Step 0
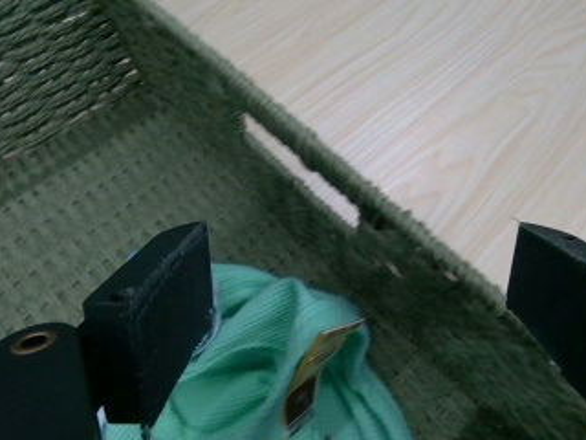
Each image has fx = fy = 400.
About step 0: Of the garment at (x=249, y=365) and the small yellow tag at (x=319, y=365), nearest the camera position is the small yellow tag.
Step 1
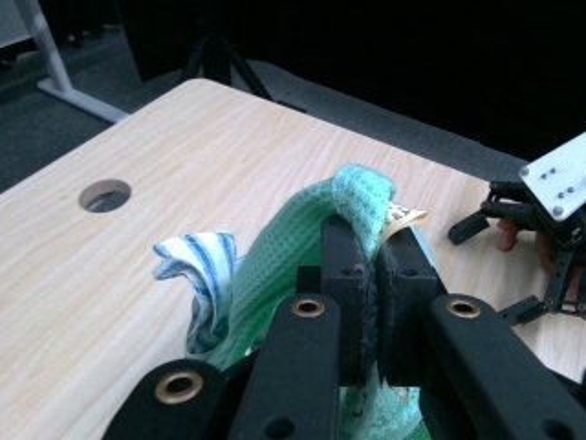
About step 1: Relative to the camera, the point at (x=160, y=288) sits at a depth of 0.35 m.
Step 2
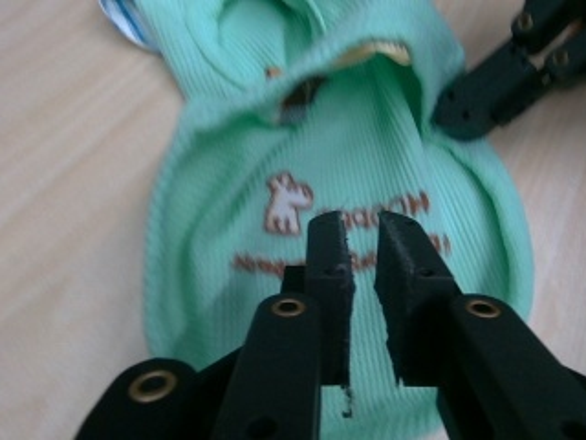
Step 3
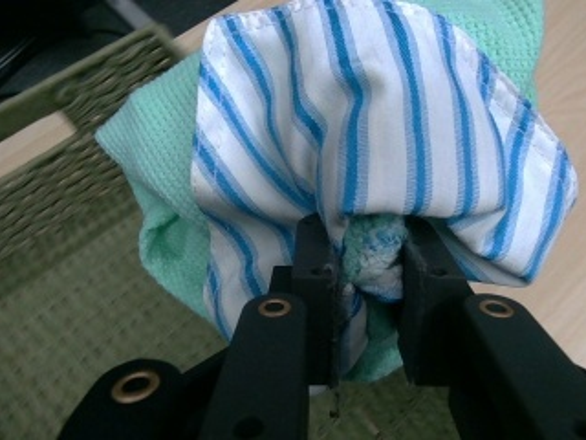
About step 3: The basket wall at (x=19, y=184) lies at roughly 0.31 m from the camera.
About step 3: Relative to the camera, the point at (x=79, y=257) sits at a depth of 0.34 m.
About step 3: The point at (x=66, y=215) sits 0.35 m from the camera.
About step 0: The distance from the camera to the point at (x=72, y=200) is 0.28 m.
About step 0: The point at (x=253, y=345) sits 0.20 m from the camera.
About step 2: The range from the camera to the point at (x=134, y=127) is 0.17 m.
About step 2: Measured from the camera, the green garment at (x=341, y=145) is 0.17 m away.
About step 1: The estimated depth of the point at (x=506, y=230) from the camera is 0.38 m.
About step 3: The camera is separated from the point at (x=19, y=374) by 0.30 m.
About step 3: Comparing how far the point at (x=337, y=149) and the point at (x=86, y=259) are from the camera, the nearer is the point at (x=337, y=149).
